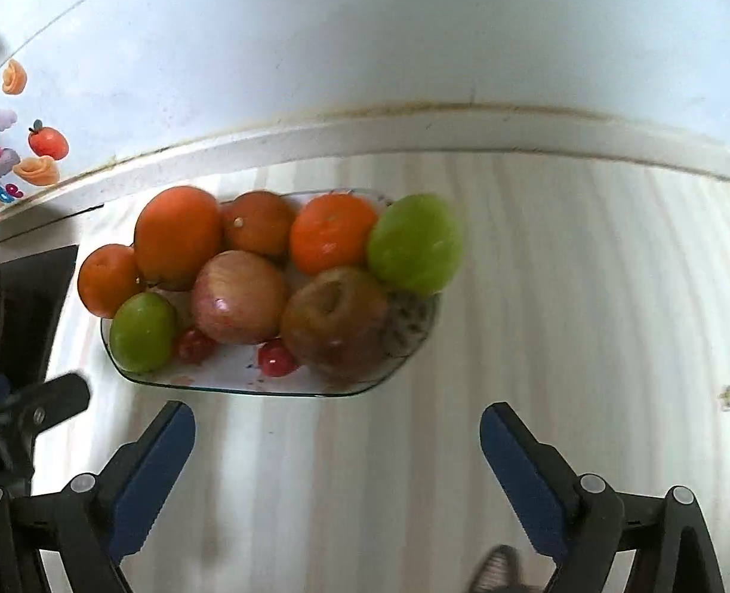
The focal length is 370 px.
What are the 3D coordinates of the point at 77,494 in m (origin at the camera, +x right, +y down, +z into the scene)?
(-0.065, 0.046, 0.056)

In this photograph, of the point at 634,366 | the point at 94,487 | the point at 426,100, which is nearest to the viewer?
the point at 94,487

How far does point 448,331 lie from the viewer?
0.254 meters

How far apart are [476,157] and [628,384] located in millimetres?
236

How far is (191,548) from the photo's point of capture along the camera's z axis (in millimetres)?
202

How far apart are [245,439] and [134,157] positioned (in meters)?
0.318

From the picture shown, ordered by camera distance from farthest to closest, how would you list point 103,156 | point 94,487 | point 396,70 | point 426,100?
1. point 103,156
2. point 426,100
3. point 396,70
4. point 94,487

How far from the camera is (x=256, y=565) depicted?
196 millimetres

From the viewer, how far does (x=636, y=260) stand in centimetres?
25.8

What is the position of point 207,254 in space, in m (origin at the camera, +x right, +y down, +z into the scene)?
(-0.111, -0.031, 0.244)

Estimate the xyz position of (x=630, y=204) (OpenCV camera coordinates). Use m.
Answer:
(0.258, -0.089, 0.281)

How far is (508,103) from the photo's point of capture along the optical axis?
284 millimetres

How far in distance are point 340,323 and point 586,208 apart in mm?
250

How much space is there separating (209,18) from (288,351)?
0.255 metres

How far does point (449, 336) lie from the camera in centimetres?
25.3

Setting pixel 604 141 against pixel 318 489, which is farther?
pixel 604 141

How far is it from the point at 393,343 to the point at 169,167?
298mm

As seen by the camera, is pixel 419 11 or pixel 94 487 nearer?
pixel 94 487

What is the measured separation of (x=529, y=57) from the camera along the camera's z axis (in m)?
0.236

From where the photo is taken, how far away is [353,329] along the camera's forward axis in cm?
19.5

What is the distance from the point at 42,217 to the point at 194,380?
0.398m

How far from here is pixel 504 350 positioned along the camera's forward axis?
0.244 m

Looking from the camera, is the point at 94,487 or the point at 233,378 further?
the point at 233,378
